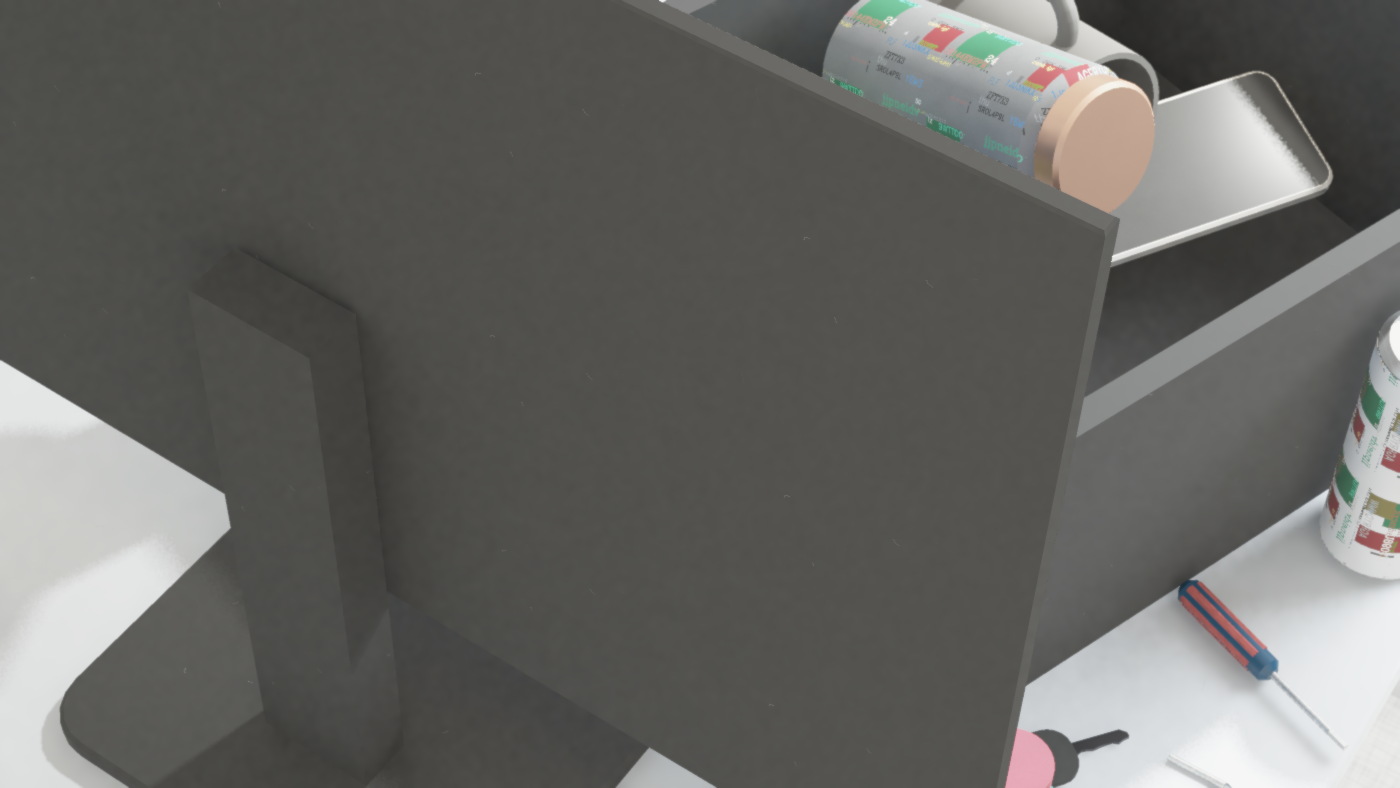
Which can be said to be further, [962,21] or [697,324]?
[962,21]

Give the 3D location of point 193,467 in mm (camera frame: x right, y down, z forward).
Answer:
(-205, 30, 1078)

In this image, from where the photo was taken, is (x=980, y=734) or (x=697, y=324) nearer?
(x=697, y=324)

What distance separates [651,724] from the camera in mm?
989

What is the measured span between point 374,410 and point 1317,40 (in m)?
0.573

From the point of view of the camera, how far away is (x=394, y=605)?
1.174m

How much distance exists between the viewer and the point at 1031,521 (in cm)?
77.5

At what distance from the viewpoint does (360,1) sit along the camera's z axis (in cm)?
80.5

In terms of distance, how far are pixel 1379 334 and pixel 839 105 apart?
493 millimetres

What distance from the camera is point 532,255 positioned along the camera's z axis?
2.749 feet

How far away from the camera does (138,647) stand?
115.6 cm

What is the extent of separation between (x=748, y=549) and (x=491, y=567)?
0.477 ft

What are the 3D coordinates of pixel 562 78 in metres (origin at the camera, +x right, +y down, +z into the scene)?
(-0.040, -0.091, 0.771)

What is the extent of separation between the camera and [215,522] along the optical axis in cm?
121.4

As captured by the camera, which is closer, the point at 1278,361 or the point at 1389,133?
the point at 1278,361

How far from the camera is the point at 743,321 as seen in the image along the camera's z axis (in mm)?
795

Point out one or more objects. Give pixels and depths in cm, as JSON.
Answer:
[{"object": "screwdriver", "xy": [1243, 645], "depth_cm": 116.7}]

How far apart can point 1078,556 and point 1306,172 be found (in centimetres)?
26.9
